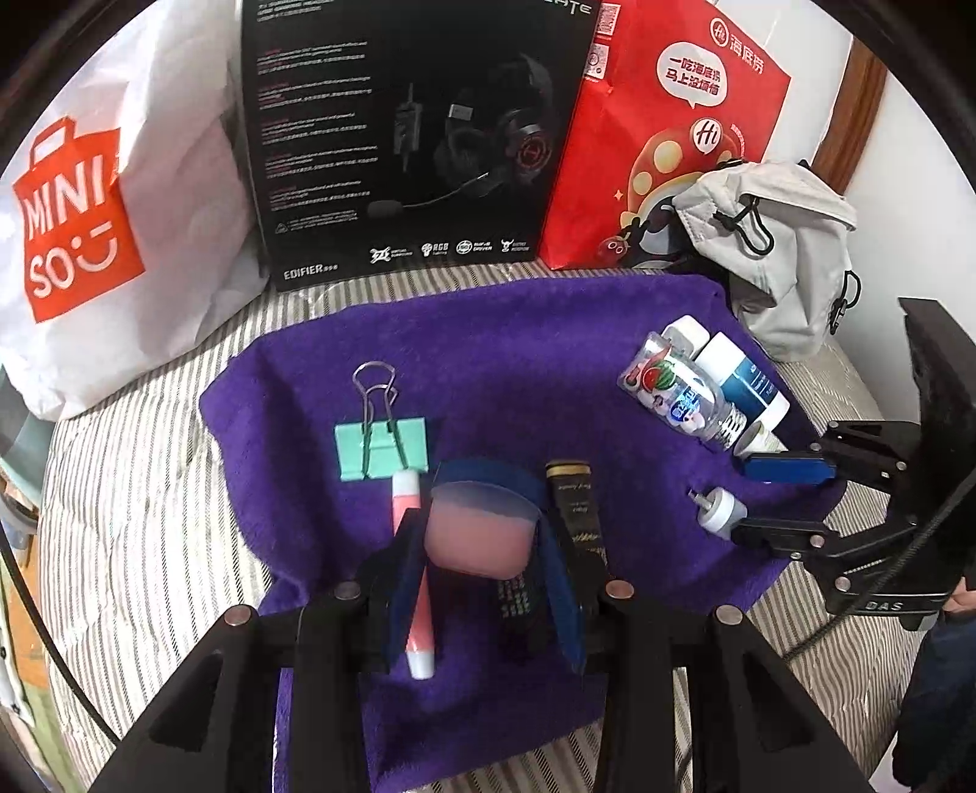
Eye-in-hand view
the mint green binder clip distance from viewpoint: 16 centimetres
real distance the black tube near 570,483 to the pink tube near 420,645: 10 centimetres
